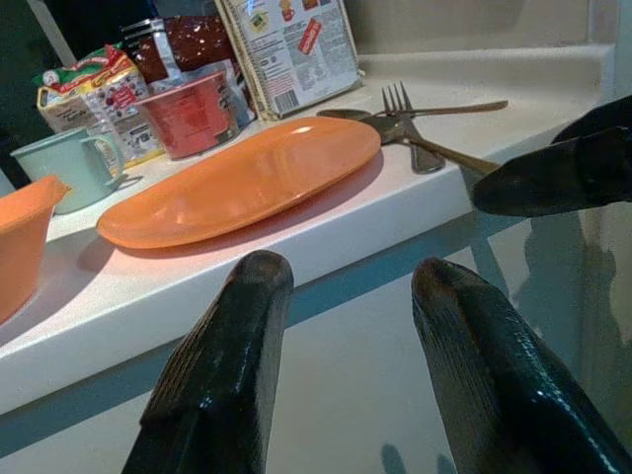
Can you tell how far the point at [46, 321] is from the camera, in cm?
About 22.5 centimetres.

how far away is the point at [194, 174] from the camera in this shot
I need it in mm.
Maybe 378 millimetres.

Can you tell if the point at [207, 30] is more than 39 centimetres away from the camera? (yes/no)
Yes.

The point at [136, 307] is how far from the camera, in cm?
Looks like 21.8 centimetres.

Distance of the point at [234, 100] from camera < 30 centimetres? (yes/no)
No.

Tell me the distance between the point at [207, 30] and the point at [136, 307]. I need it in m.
They're about 0.449 metres apart.

